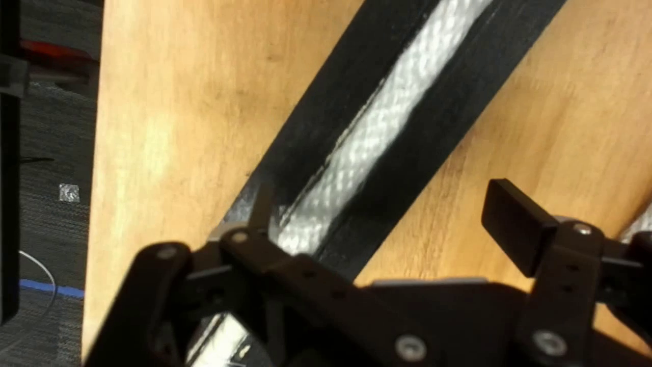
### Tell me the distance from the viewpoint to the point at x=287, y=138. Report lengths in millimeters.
159 mm

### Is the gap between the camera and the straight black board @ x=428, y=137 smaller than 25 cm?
yes

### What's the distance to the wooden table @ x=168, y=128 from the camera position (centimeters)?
23.1 cm

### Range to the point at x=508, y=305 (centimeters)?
8.6 cm

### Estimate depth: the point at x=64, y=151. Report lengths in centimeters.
112.6 cm

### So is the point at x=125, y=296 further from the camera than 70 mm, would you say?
yes

